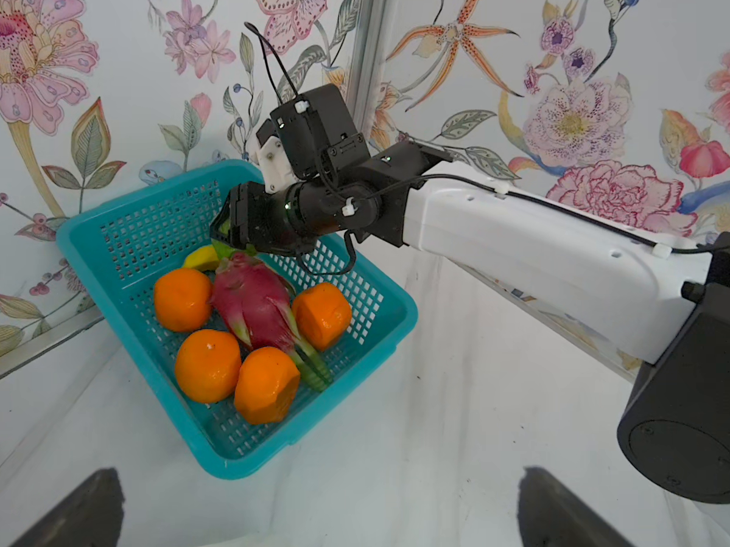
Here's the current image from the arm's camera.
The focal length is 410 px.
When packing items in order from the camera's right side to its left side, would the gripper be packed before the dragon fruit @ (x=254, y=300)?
Yes.

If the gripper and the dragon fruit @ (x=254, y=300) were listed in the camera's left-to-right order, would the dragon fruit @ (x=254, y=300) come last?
No.

